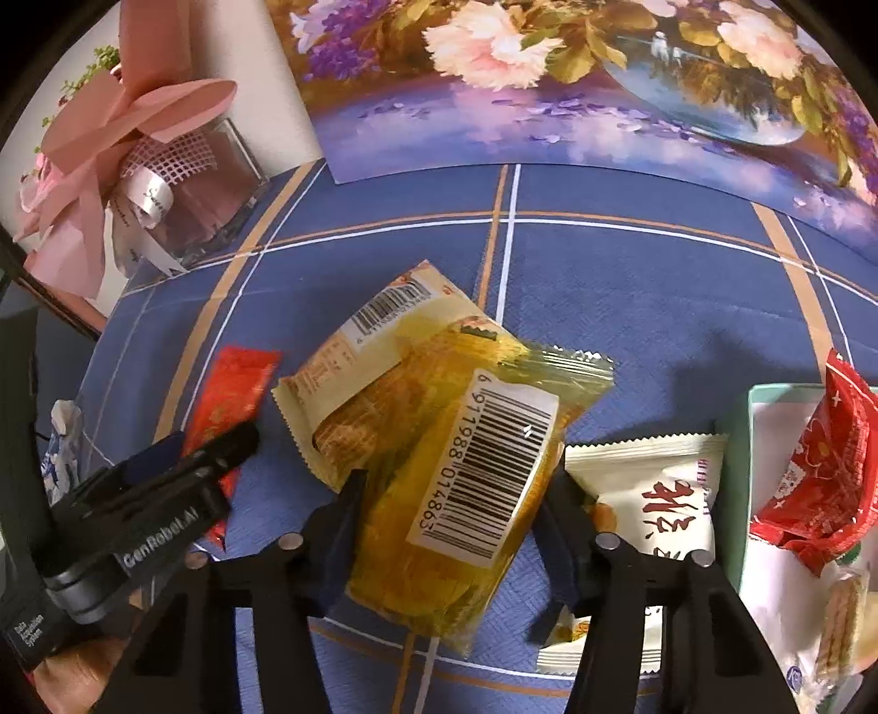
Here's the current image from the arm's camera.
- If the barcode label at pixel [495, 447] is handed over to where the red packet at pixel [239, 375] sits, which way does it travel in the image, right or left?
- Left
- To centre the red packet at pixel [239, 375] by extending the frame, which side should I extend, left or right?
- Left
- If the red packet at pixel [239, 375] and the barcode label at pixel [495, 447] were slid sideways until both sat on one line of sight from the camera, which would block the view of the other, the barcode label at pixel [495, 447] or the red packet at pixel [239, 375]?
- The barcode label
